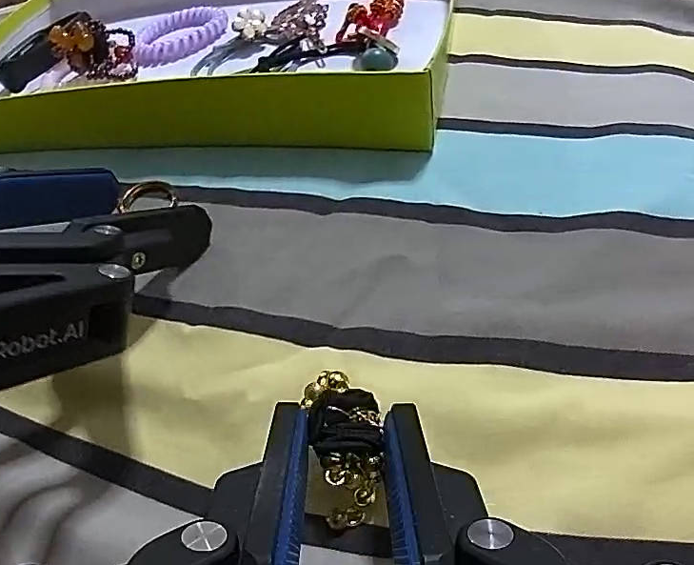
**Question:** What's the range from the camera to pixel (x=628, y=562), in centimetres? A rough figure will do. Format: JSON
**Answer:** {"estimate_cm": 10}

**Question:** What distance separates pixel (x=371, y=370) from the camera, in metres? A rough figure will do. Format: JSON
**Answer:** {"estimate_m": 0.15}

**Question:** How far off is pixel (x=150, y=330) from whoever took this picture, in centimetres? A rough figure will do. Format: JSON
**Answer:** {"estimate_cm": 16}

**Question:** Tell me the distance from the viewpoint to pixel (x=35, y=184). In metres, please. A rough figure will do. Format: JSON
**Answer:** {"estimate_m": 0.17}

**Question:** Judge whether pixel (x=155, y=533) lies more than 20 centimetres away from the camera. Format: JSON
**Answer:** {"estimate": false}

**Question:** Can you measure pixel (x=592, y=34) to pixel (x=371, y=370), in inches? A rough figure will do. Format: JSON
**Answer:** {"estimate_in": 8}

